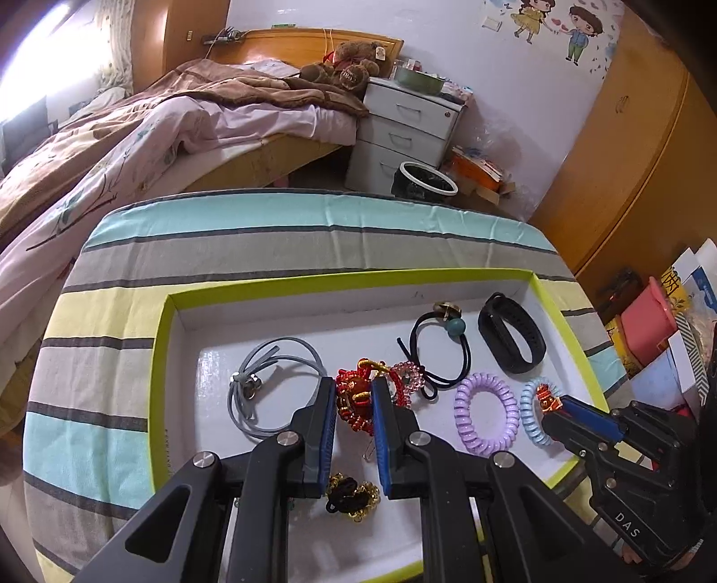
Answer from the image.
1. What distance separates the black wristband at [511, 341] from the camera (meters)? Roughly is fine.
0.17 m.
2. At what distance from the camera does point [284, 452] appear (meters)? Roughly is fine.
0.07 m.
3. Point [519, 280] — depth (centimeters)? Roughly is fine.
21 cm.
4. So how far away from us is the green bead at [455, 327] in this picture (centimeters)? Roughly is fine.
18 cm.
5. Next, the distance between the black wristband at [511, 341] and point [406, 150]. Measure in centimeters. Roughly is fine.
111 cm.
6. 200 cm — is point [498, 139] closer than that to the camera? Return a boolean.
True
